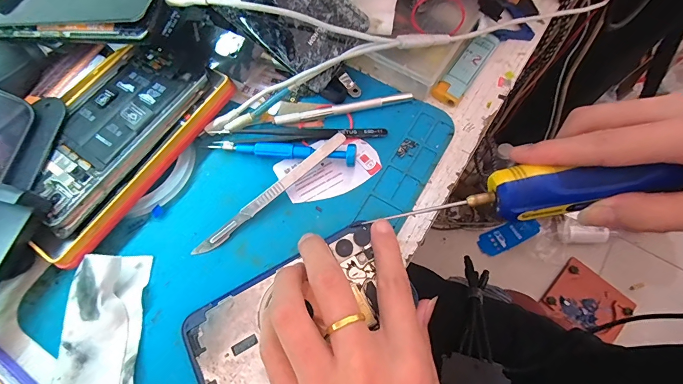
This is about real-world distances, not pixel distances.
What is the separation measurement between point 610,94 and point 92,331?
1326 mm

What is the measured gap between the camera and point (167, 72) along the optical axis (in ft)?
0.93

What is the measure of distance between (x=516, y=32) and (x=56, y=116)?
383 mm

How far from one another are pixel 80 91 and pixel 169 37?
8.2 cm

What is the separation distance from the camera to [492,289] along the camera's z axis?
0.61m

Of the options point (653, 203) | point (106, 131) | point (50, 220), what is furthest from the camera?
point (106, 131)

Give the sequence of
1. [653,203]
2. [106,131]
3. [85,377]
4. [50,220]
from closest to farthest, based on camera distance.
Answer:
[653,203] → [85,377] → [50,220] → [106,131]

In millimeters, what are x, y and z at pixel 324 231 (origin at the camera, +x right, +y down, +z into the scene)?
(-12, 29, 254)

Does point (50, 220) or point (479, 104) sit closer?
point (50, 220)

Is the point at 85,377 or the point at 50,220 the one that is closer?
the point at 85,377

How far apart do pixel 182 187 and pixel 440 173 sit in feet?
0.65

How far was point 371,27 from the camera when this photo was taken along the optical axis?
0.28 metres

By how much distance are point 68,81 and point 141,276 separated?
0.570ft

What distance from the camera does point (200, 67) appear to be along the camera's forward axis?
283mm

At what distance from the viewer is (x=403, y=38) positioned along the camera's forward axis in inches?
10.40

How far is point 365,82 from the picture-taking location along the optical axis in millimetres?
300

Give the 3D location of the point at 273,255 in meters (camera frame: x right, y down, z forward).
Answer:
(-0.047, 0.044, 0.246)

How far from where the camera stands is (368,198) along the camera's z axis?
262mm

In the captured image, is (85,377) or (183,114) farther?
(183,114)

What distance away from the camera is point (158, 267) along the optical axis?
246 millimetres

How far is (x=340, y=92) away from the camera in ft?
0.96

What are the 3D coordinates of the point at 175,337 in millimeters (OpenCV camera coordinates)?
(-107, 93, 227)

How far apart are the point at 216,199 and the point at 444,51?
0.21 metres
